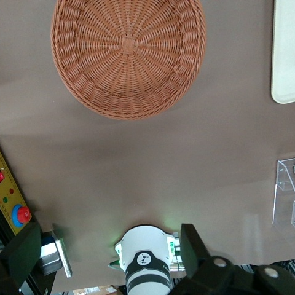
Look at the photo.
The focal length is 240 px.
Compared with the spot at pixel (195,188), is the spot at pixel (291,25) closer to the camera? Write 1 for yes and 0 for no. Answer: 1
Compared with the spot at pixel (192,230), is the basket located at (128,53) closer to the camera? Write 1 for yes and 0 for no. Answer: 0
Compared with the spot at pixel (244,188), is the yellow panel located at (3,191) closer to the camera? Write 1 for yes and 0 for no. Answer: 1
